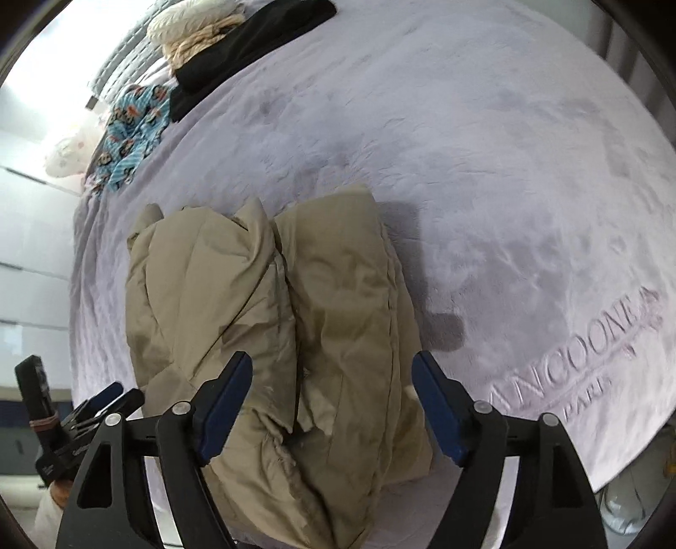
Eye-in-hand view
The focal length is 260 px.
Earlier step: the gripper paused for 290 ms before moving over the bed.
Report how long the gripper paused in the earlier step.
290 ms
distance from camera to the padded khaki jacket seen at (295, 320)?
Roughly 16.9 cm from the viewpoint.
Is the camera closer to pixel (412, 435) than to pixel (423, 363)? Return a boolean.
False
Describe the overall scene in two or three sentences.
A folded khaki padded garment lies on a pale grey-lavender plush bed cover, with the dark jaws of a gripper reaching in from the bottom of the view. More fabric items, including a black one and a blue patterned one, sit near the far edge of the bed. White drawers or cabinets are visible on the left.
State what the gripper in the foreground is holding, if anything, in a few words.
Nothing; its jaws are open
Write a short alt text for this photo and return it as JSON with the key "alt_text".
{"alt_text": "Wrist-camera view of an open gripper over a folded khaki padded garment on a pale plush bed cover"}
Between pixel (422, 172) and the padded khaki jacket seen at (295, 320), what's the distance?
About 17.6 cm.
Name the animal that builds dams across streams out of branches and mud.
The beaver
